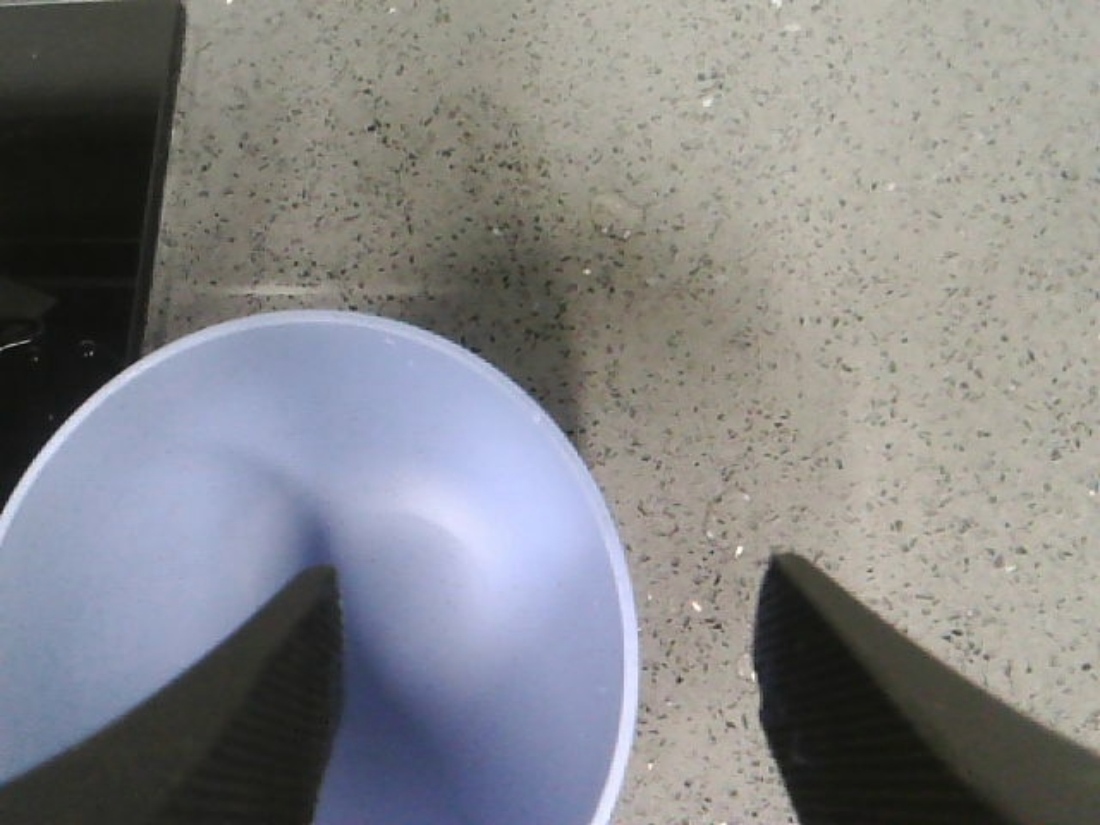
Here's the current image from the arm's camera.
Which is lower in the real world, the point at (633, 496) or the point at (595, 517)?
the point at (633, 496)
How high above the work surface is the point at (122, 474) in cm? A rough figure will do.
6 cm
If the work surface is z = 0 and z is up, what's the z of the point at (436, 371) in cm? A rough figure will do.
7 cm
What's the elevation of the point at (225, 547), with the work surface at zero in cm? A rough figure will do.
4 cm
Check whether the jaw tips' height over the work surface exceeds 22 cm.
nope
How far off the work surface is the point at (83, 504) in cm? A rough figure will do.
6 cm
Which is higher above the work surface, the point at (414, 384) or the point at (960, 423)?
the point at (414, 384)
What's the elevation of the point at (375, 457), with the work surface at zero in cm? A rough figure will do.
3 cm
